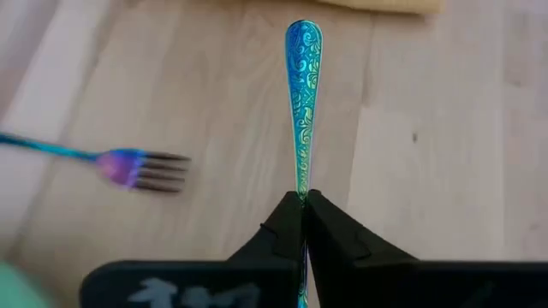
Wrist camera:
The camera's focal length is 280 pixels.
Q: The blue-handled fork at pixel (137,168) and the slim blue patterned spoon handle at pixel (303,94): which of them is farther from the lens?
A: The blue-handled fork is further away.
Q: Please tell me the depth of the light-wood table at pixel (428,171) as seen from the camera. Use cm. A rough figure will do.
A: 17 cm from the camera.
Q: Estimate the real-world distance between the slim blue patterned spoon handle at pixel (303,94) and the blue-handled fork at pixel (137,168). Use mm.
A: About 120 mm apart.
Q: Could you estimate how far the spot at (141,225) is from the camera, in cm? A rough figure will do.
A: 16 cm or so.
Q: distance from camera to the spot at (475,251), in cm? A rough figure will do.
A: 16 cm.
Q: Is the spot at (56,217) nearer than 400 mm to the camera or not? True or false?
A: True
